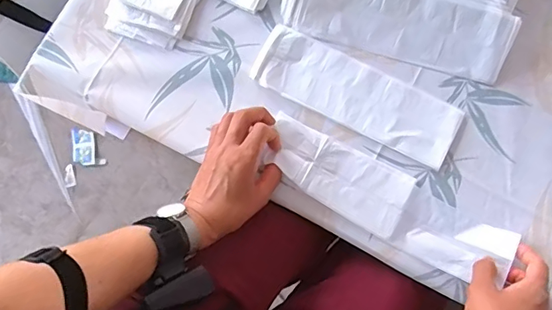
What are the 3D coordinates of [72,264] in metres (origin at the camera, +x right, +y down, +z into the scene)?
(-0.169, 0.091, 0.393)

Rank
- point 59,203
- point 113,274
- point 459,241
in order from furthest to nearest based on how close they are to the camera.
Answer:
1. point 59,203
2. point 459,241
3. point 113,274

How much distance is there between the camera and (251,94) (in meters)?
0.580

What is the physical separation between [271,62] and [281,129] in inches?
3.36

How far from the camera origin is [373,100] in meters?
0.579

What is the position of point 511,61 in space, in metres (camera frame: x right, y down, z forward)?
(0.300, -0.119, 0.601)

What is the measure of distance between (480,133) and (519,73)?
9.9cm

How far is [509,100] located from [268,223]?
0.338m

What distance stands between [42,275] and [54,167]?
31.88 inches

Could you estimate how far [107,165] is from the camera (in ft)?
3.593

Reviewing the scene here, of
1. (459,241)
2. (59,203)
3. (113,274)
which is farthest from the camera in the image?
(59,203)

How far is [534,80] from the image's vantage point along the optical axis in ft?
1.956

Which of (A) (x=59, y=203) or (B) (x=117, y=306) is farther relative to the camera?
(A) (x=59, y=203)

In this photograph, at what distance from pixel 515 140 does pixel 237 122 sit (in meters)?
0.344

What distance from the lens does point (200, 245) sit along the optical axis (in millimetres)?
496

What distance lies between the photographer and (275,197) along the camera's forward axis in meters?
0.547

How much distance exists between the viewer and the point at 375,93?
580 mm

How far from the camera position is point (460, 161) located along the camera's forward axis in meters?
0.572

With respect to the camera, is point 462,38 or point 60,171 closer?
point 462,38

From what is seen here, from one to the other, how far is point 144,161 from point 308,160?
2.095ft

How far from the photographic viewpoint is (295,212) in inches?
21.90

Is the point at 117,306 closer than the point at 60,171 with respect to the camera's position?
Yes

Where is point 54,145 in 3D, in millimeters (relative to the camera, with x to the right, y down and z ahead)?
(-520, -23, 1111)
